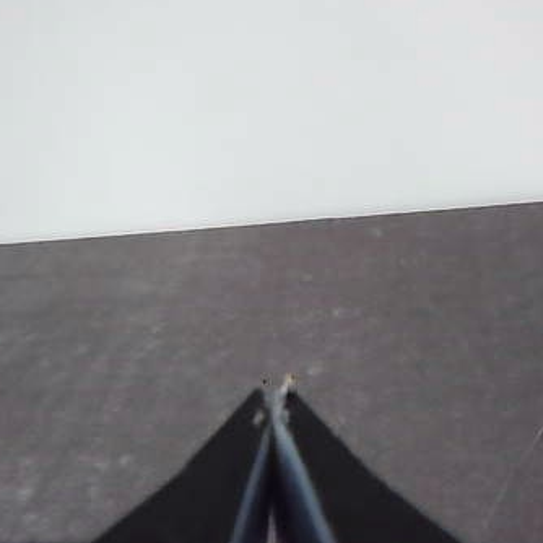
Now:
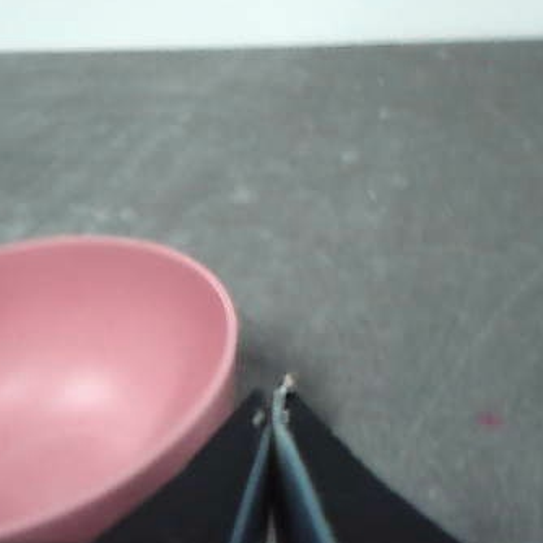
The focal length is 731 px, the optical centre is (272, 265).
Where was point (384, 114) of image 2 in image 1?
[337, 312]
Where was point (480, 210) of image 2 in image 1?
[437, 430]
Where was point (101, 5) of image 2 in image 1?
[59, 200]
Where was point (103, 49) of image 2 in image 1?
[63, 238]
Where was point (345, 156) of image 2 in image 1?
[311, 369]
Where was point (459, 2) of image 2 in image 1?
[386, 179]
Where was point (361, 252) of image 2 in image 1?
hidden
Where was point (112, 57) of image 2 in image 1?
[74, 248]
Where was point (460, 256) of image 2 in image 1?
[428, 488]
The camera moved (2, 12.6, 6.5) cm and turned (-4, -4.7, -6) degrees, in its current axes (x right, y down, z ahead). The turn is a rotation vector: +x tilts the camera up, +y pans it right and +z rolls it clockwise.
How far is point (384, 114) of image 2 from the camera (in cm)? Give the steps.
Match in image 1: (337, 312)
Lens distortion: small
With the camera's turn undone = (337, 312) rotated by (4, 4.7, 6) degrees = (395, 271)
Parallax in y = 271 − 114 = 157 px
Pixels from centre = 271 − 265 = 6 px
Depth = (focal length × move down − pixels from centre × move ahead) ÷ parallax = (731 × 12.6 − 6 × 6.5) ÷ 157 = (9210.6 − 39) ÷ 157 = 9171.6 ÷ 157 = 58.4 cm
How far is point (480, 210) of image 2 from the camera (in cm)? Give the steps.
Match in image 1: (437, 430)
Lens distortion: small
With the camera's turn undone = (437, 430) rotated by (4, 4.7, 6) degrees = (483, 400)
Parallax in y = 400 − 210 = 190 px
Pixels from centre = 400 − 265 = 135 px
Depth = (focal length × move down − pixels from centre × move ahead) ÷ parallax = (731 × 12.6 − 135 × 6.5) ÷ 190 = (9210.6 − 877.5) ÷ 190 = 8333.1 ÷ 190 = 43.9 cm
